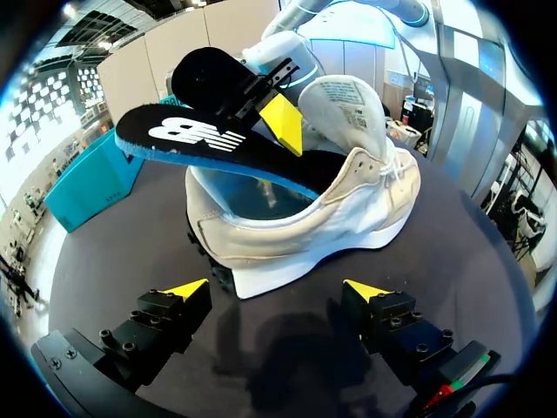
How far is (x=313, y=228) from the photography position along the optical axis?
122mm

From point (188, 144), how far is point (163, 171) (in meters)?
0.377

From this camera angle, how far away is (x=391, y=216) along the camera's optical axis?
6.27 inches

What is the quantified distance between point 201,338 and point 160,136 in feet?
0.557

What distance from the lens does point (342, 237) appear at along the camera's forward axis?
0.148 m

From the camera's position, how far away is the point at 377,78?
1892 millimetres

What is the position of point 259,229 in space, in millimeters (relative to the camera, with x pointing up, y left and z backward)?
(-10, 11, -114)

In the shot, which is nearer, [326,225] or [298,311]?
[326,225]

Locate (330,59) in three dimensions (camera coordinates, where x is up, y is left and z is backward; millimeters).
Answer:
(1898, -658, -1614)

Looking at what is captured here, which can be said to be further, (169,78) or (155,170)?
(169,78)

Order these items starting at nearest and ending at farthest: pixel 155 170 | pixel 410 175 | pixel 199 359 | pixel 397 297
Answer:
pixel 397 297, pixel 199 359, pixel 410 175, pixel 155 170

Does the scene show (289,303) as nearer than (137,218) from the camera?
Yes

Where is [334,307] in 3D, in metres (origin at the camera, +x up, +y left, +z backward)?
(-0.087, -0.053, -0.147)

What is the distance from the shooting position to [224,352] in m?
0.126

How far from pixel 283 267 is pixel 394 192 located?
131 millimetres

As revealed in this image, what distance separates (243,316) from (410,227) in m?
0.222

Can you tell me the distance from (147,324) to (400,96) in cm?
310.4

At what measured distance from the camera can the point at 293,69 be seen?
136mm

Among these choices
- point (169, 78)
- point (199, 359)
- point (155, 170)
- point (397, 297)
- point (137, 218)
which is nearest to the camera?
point (397, 297)

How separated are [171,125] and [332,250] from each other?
6.17 inches

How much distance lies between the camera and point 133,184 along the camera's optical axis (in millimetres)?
350

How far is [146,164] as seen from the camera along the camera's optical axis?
41.6cm

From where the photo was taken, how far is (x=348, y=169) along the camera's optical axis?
11.1 centimetres
